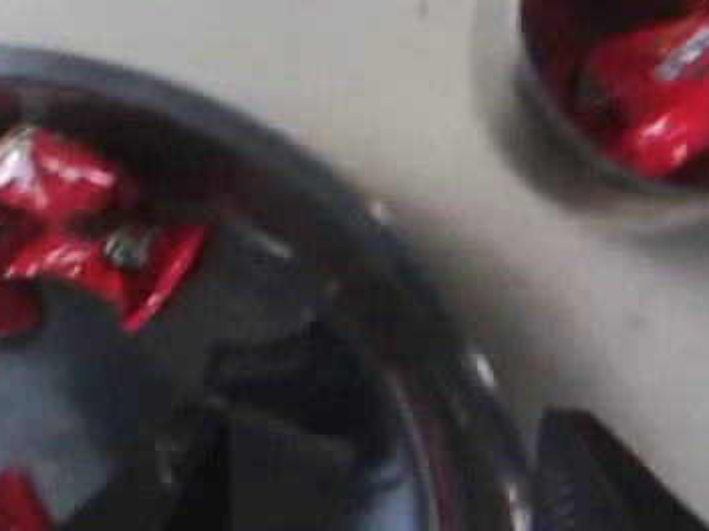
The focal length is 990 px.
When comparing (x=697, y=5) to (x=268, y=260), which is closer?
(x=697, y=5)

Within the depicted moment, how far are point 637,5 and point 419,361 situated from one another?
0.285 ft

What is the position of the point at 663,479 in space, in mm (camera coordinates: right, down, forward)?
(73, 51, 236)

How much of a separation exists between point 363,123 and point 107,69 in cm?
6.4

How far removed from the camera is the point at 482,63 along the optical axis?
0.202m

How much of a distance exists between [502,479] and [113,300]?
0.093 meters

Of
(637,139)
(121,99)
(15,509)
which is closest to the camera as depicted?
(637,139)

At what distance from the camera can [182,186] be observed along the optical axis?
0.226m

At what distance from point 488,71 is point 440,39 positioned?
0.052 metres

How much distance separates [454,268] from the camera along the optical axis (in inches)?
9.41

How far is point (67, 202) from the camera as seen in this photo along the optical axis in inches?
8.40

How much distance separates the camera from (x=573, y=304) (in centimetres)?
23.7

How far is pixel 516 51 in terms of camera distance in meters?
0.165

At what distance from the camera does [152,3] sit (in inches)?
9.62

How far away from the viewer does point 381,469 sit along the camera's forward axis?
23.6 cm

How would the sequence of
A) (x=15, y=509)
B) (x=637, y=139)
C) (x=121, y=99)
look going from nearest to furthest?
(x=637, y=139) < (x=121, y=99) < (x=15, y=509)

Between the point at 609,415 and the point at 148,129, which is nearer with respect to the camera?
the point at 148,129

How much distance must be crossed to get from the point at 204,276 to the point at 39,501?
65mm

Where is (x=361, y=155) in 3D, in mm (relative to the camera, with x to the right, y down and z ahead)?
(2, -27, 241)

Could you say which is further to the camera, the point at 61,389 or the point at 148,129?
the point at 61,389

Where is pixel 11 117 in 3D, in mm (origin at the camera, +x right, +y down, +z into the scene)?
(-73, -32, 215)

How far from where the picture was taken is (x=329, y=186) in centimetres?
19.9
